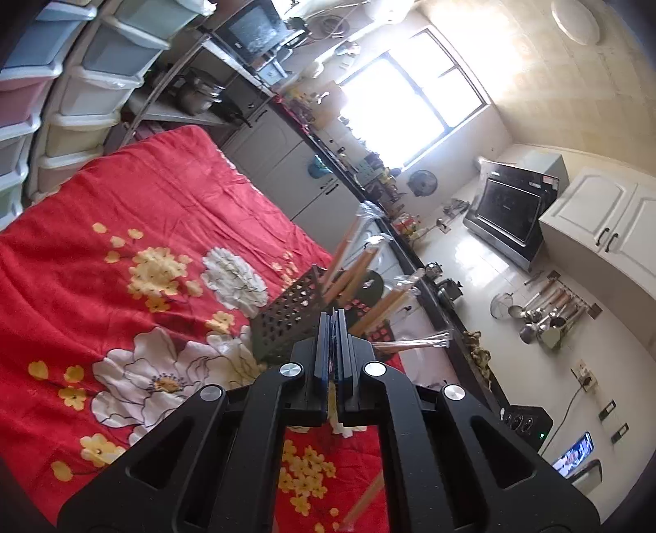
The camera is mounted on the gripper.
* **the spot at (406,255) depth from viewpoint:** 1.567 m.
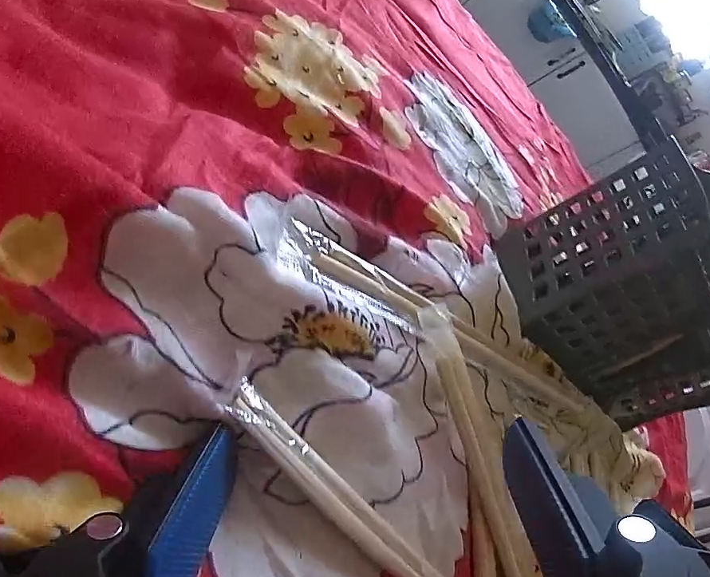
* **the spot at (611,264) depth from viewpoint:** 0.211 m.
